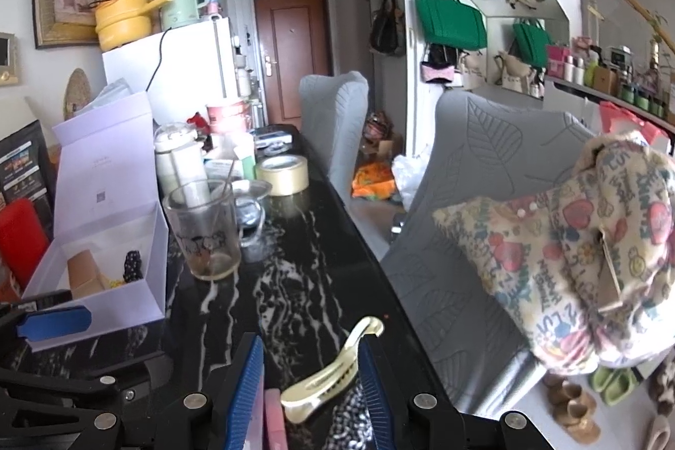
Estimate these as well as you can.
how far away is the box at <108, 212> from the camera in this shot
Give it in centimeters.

45 centimeters, roughly.

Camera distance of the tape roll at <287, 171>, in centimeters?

Around 55 centimeters.

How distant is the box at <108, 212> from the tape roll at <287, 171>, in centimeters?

Close to 33 centimeters.

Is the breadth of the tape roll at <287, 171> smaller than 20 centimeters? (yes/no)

yes

